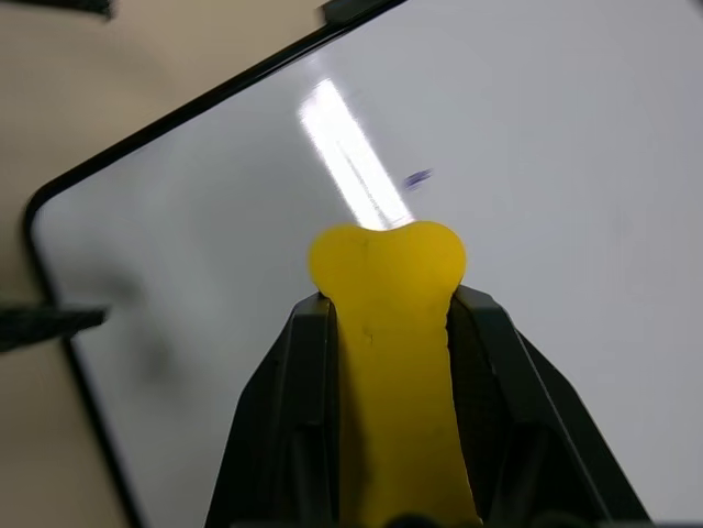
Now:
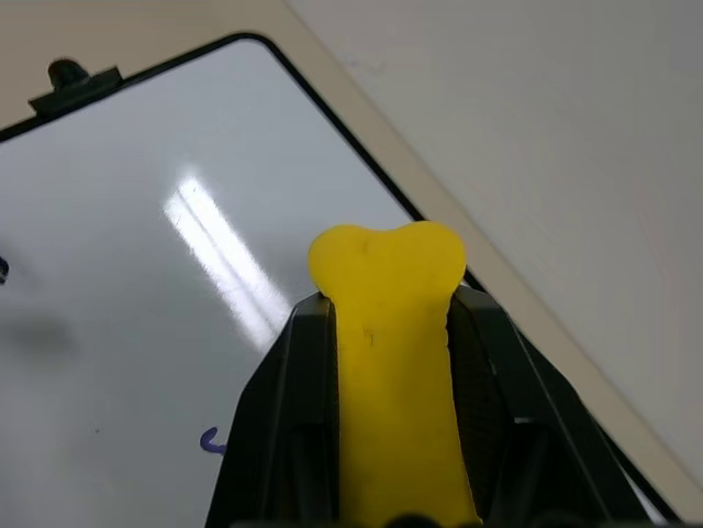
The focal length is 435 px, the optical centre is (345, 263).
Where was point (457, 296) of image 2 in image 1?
on the gripper
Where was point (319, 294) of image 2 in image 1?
on the gripper
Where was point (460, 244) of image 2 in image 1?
moved
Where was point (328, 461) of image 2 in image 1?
on the gripper
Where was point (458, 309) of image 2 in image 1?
on the gripper
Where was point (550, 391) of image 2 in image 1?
on the gripper
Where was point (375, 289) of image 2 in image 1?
moved
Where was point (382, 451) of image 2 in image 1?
moved
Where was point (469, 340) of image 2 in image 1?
on the gripper
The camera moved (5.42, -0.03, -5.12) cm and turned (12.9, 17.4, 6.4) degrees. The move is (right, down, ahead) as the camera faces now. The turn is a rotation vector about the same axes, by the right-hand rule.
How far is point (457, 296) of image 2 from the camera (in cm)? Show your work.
Match in image 1: it moves with the camera, so can't triangulate
Estimated depth ≈ 8.8 cm
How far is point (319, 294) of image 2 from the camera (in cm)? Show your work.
Match in image 1: it moves with the camera, so can't triangulate
Estimated depth ≈ 9.7 cm
